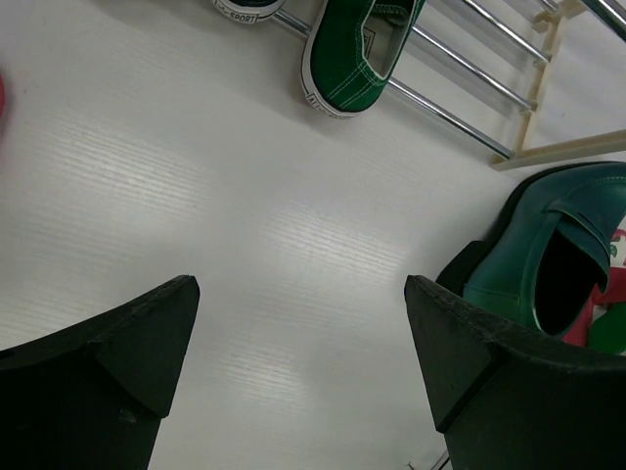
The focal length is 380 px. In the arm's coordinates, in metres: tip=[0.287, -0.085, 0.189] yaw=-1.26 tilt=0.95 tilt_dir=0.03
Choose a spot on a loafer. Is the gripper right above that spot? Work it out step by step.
Loafer: pixel (558, 222)
Where the gripper would land: (229, 262)
Offset right in the image ≈ 0.292 m
Offset up in the image ≈ 0.034 m
Image right, in the arm's axes = (cos(yaw), sin(yaw)) = (cos(-1.26), sin(-1.26)) = (0.306, -0.952)
Image up, in the arm's axes = (-sin(yaw), cos(yaw)) = (0.952, 0.306)
Move = offset right × image right + offset up × image up = 0.292 × (0.306, -0.952) + 0.034 × (0.952, 0.306) = (0.122, -0.268) m
Goal = tip + move = (0.287, -0.085) + (0.122, -0.268) = (0.409, -0.353) m
Distance to move = √(0.122² + (-0.268)²) = 0.294 m
Lined up (within 0.02 m)? 0.294 ≥ 0.02, so no
